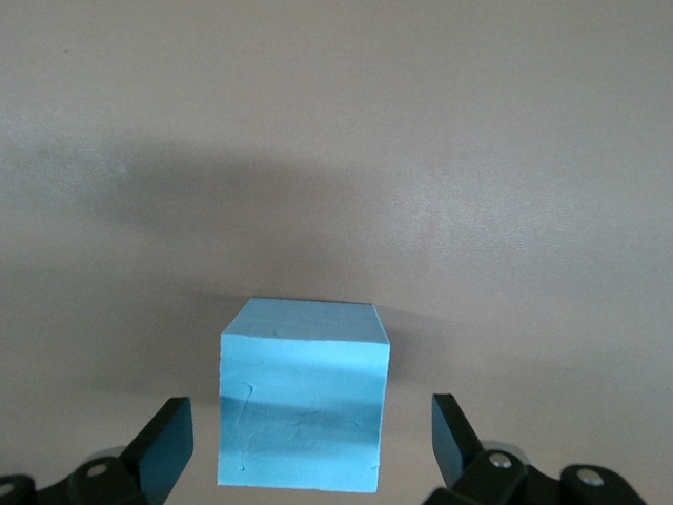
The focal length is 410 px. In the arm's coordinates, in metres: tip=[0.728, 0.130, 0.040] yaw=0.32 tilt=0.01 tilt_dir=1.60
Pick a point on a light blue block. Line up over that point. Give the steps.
Light blue block: pixel (305, 363)
Where the gripper would land: (312, 402)
Gap right in the picture ≈ -0.001 m
Gap up in the picture ≈ 0.022 m
Picture right, in the arm's axes = (cos(yaw), sin(yaw)) = (cos(0.32), sin(0.32)) = (0.949, 0.315)
Picture up, in the arm's axes = (-sin(yaw), cos(yaw)) = (-0.315, 0.949)
Move = gap right × picture right + gap up × picture up = -0.001 × (0.949, 0.315) + 0.022 × (-0.315, 0.949) = (-0.008, 0.021) m
Goal = tip + move = (0.728, 0.130) + (-0.008, 0.021) = (0.720, 0.151) m
Length of the move = √((-0.008)² + 0.021²) = 0.022 m
Lined up to begin with (within 0.02 m)? 0.022 ≥ 0.02, so no
